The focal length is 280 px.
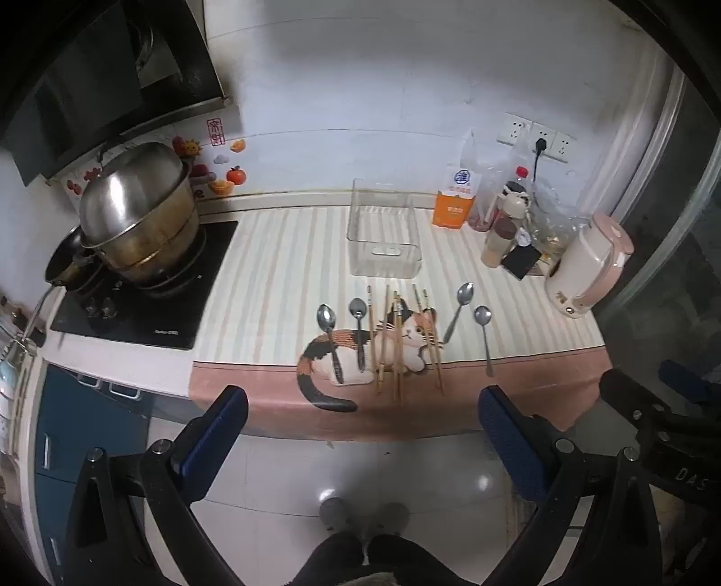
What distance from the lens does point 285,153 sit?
607 mm

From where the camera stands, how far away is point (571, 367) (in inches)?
18.78

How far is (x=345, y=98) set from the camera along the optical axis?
493 millimetres

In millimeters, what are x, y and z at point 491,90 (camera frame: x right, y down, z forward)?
(305, -507, 446)

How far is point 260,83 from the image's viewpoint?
0.44 m

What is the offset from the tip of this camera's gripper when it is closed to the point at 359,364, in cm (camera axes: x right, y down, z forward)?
(-0.3, 6.8, 34.8)

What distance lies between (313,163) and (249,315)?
1.371 ft

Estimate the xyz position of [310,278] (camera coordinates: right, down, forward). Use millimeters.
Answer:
(-109, -59, 584)

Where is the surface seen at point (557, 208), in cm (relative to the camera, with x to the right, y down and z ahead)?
(52.2, -26.1, 56.8)

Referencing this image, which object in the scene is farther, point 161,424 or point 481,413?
point 161,424

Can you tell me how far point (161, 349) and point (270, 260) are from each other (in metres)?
0.32

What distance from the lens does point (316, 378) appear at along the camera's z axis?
46.1 cm

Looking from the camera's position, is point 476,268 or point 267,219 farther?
point 267,219

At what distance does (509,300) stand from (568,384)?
24.0 centimetres

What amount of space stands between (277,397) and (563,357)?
0.60 m

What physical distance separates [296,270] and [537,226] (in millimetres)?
661

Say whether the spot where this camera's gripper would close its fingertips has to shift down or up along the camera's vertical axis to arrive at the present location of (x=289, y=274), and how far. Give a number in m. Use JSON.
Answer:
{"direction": "up", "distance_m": 0.104}

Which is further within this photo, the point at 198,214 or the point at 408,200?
the point at 408,200

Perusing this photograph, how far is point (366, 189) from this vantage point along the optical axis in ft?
2.31

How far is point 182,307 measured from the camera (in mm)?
522

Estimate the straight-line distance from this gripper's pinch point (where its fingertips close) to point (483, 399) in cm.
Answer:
5.8

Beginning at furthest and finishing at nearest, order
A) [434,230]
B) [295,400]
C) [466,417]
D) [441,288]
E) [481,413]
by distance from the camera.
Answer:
[434,230]
[441,288]
[466,417]
[295,400]
[481,413]

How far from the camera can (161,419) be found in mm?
1033

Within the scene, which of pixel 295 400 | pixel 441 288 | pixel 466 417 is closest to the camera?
pixel 295 400

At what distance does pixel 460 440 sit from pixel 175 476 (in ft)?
4.13

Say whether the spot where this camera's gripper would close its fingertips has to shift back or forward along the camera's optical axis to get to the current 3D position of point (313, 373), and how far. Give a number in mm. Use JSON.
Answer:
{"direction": "forward", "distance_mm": 336}

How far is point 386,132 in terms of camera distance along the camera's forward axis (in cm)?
56.9
